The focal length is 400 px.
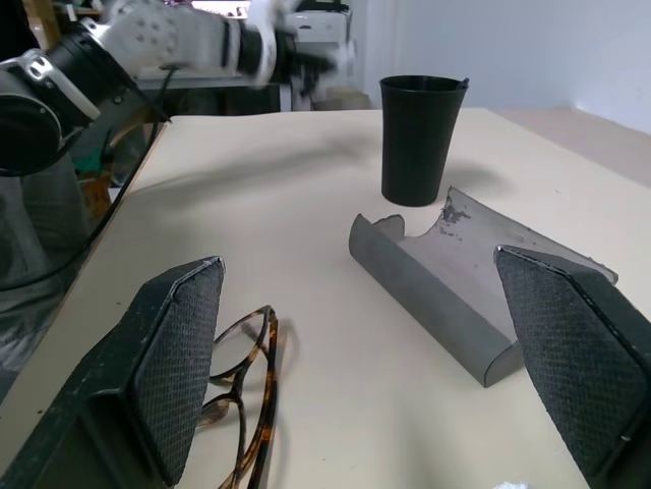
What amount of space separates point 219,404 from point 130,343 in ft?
0.515

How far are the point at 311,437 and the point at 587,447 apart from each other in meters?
0.155

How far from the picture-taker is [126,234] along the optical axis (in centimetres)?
36.7

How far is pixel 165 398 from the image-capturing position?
0.065 metres

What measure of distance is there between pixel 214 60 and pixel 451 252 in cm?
27.6

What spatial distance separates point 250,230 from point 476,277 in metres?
0.200

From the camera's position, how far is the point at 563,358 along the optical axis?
7.4 cm

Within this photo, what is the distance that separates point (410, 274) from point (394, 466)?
12.4 centimetres

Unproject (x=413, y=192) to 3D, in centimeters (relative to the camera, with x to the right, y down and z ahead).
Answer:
(9.2, -5.0, 41.2)

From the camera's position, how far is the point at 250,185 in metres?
0.457

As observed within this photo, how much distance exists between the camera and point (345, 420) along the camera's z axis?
0.685ft

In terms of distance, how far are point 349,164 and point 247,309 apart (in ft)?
0.951

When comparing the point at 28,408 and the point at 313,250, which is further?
the point at 313,250

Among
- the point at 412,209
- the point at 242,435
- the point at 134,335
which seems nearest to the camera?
the point at 134,335

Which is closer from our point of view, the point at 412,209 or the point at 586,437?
the point at 586,437

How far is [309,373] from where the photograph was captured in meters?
0.234

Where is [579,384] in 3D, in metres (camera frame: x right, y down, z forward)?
(0.045, 0.025, 0.070)

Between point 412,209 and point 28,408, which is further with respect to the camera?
point 412,209

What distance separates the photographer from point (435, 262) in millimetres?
328

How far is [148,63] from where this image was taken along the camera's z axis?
1.138 ft

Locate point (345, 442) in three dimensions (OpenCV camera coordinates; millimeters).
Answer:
(11, 100, 198)

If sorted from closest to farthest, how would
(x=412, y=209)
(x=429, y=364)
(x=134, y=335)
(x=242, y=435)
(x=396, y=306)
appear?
(x=134, y=335), (x=242, y=435), (x=429, y=364), (x=396, y=306), (x=412, y=209)

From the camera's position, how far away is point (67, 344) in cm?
25.3
